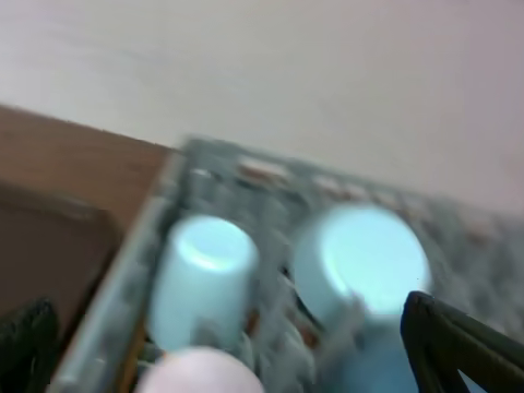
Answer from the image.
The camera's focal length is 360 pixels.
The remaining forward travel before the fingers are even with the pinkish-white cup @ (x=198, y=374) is 4 cm.
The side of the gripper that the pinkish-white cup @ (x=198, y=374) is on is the left.
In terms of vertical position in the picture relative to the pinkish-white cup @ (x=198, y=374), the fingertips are further up.
